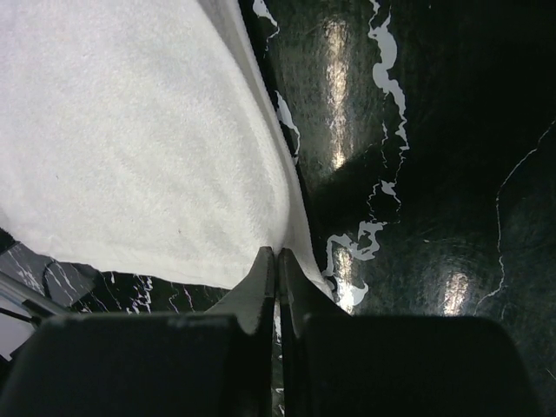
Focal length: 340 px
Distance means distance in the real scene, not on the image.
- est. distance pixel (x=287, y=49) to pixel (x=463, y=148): 62 millimeters
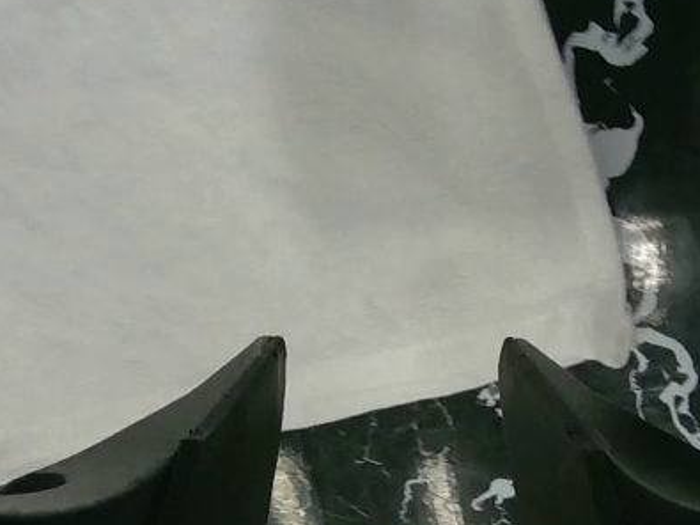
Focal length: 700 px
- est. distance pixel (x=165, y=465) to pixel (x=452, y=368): 159 millimeters
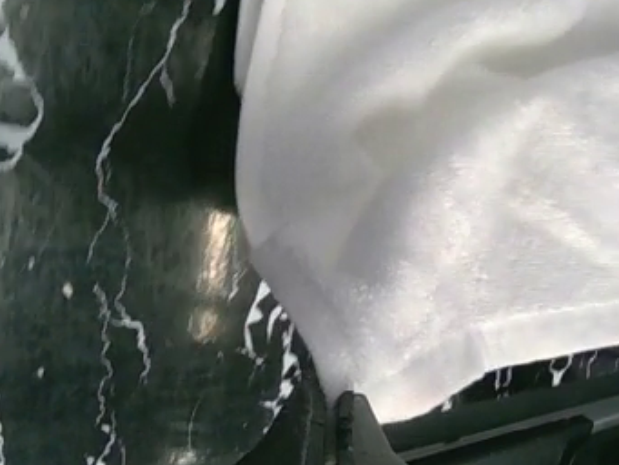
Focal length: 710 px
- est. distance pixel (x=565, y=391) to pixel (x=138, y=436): 304 millimeters
